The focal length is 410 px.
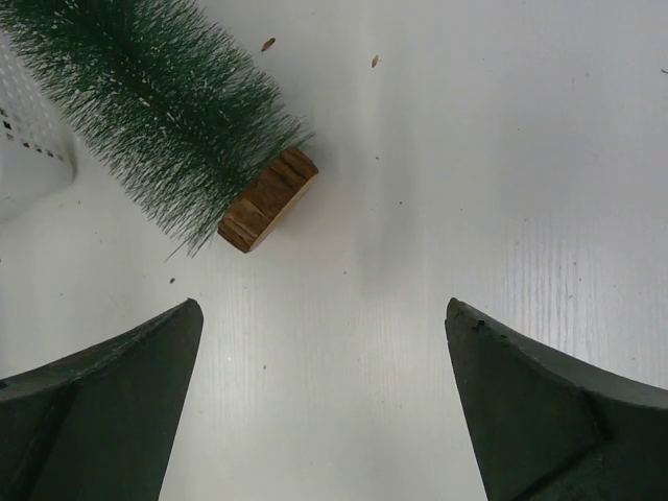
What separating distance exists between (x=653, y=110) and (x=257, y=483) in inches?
16.31

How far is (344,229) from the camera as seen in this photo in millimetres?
322

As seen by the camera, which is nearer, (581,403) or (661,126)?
(581,403)

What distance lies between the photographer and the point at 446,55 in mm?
298

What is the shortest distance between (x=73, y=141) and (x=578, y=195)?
431 mm

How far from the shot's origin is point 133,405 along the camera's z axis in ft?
0.314

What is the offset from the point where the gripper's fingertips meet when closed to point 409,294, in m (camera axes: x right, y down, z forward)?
(0.061, 0.011, 0.164)

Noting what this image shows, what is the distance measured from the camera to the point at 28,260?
0.402 metres

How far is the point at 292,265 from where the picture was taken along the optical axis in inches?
13.16

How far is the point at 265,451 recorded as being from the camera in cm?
34.9

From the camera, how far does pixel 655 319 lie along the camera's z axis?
273mm

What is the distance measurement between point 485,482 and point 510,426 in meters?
0.027

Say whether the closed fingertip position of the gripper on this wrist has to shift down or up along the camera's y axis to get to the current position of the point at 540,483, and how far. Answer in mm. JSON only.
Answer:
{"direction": "down", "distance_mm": 27}

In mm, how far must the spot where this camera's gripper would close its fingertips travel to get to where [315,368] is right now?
200

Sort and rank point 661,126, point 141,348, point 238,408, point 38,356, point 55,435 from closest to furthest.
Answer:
1. point 55,435
2. point 141,348
3. point 661,126
4. point 238,408
5. point 38,356

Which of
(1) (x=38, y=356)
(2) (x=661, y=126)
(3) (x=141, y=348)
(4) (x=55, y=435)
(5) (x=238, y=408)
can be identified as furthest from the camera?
(1) (x=38, y=356)

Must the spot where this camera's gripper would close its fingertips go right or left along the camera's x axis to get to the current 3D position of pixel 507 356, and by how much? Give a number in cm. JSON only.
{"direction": "right", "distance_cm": 4.6}

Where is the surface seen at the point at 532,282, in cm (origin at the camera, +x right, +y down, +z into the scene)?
(14.2, 2.0, 29.1)

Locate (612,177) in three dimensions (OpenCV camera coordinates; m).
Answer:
(0.189, -0.052, 0.275)

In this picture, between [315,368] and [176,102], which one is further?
[315,368]

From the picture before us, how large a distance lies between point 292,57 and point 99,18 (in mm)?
136

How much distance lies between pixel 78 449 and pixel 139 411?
2.5 cm

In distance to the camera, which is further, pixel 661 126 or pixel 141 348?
pixel 661 126

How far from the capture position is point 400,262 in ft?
1.028

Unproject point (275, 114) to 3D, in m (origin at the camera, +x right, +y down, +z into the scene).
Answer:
(-0.047, -0.113, 0.329)

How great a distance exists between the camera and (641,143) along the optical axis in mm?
270

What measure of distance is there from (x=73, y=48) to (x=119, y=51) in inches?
1.31
